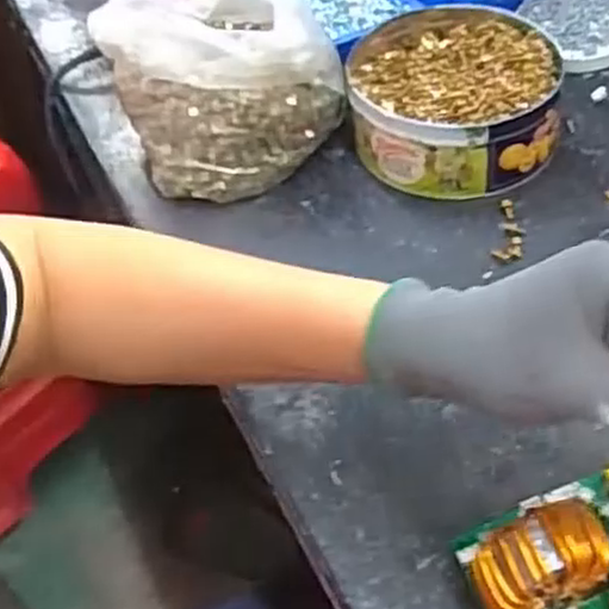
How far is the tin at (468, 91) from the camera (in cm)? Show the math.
Endpoints: (345, 80), (563, 80)
Physical size ≈ 15.7 cm
Size in the image = 563 − 345 = 218 px
Focal length ≈ 840 px
Distance = focal length × physical size ÷ size in the image = 840 × 15.7 ÷ 218 = 60.5 cm
